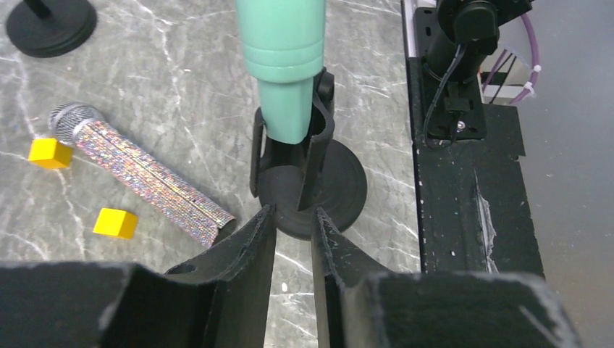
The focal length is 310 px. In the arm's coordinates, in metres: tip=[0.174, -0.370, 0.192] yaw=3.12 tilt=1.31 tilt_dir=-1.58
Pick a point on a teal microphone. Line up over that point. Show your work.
Teal microphone: at (280, 23)
Going straight down, the gripper lands at: (303, 267)
Error right in the picture ≈ -0.002 m
Error up in the picture ≈ 0.044 m
Picture right, in the arm's axes = (cos(yaw), sin(yaw)) = (cos(3.12), sin(3.12)) = (-1.000, 0.022)
Picture up, in the arm's axes = (-sin(yaw), cos(yaw)) = (-0.022, -1.000)
Move = error right · picture right + error up · picture up = -0.002 · (-1.000, 0.022) + 0.044 · (-0.022, -1.000) = (0.001, -0.044) m
Goal = tip + move = (0.174, -0.370) + (0.001, -0.044) = (0.175, -0.414) m
Length of the move = √(0.001² + (-0.044)²) = 0.044 m
Lined up before moving (within 0.02 m)? 0.044 ≥ 0.02, so no
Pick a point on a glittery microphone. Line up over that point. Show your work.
Glittery microphone: at (80, 128)
Going straight down, the gripper lands at: (303, 267)
Error right in the picture ≈ -0.230 m
Error up in the picture ≈ 0.127 m
Picture right, in the arm's axes = (cos(yaw), sin(yaw)) = (cos(3.12), sin(3.12)) = (-1.000, 0.022)
Picture up, in the arm's axes = (-sin(yaw), cos(yaw)) = (-0.022, -1.000)
Move = error right · picture right + error up · picture up = -0.230 · (-1.000, 0.022) + 0.127 · (-0.022, -1.000) = (0.227, -0.132) m
Goal = tip + move = (0.174, -0.370) + (0.227, -0.132) = (0.401, -0.502) m
Length of the move = √(0.227² + (-0.132)²) = 0.263 m
Lined up before moving (within 0.02 m)? 0.263 ≥ 0.02, so no
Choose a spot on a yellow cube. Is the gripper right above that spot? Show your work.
Yellow cube: at (50, 154)
Going straight down, the gripper lands at: (303, 267)
Error right in the picture ≈ -0.268 m
Error up in the picture ≈ 0.107 m
Picture right, in the arm's axes = (cos(yaw), sin(yaw)) = (cos(3.12), sin(3.12)) = (-1.000, 0.022)
Picture up, in the arm's axes = (-sin(yaw), cos(yaw)) = (-0.022, -1.000)
Move = error right · picture right + error up · picture up = -0.268 · (-1.000, 0.022) + 0.107 · (-0.022, -1.000) = (0.266, -0.113) m
Goal = tip + move = (0.174, -0.370) + (0.266, -0.113) = (0.440, -0.483) m
Length of the move = √(0.266² + (-0.113)²) = 0.289 m
Lined up (within 0.02 m)? 0.289 ≥ 0.02, so no
